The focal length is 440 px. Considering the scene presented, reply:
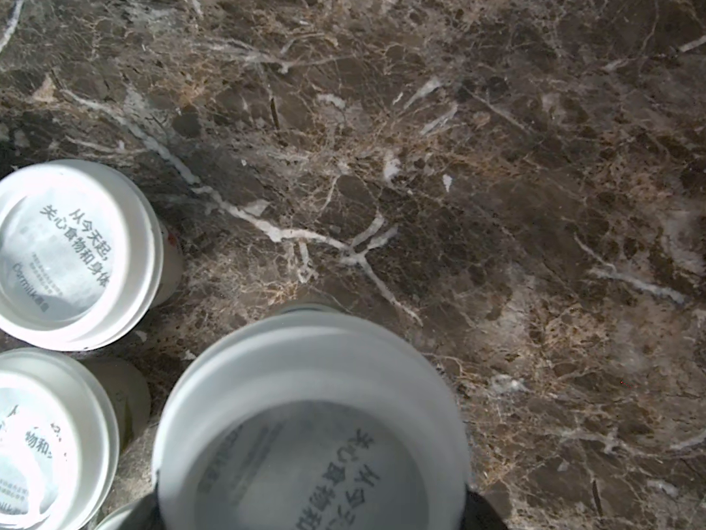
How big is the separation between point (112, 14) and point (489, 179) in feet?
0.745

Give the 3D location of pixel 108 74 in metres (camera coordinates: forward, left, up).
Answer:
(0.234, 0.139, 0.101)

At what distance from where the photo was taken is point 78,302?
0.538 ft

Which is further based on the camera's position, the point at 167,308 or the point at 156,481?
the point at 167,308

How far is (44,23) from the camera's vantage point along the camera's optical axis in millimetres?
233

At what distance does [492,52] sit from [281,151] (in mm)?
123

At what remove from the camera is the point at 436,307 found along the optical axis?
0.238 m

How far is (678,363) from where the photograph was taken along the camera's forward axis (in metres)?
0.243

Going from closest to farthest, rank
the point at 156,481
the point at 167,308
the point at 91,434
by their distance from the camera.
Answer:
the point at 156,481 → the point at 91,434 → the point at 167,308

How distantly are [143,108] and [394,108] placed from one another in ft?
0.458

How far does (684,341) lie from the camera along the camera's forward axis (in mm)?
243

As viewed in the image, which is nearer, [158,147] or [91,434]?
[91,434]

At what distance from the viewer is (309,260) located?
0.236m

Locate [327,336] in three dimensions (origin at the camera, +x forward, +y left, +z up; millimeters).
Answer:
(91, 6, -14)

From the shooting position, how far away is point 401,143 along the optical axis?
0.786ft

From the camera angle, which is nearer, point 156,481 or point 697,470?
point 156,481

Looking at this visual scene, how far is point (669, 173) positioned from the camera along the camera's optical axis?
0.806 feet

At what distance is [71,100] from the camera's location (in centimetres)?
23.2

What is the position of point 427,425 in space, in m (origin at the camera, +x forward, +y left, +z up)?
(0.092, -0.015, -0.030)

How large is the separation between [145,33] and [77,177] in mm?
123

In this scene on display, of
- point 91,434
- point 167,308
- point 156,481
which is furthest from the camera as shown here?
point 167,308

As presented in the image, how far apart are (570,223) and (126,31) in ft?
0.859

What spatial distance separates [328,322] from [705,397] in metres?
0.240
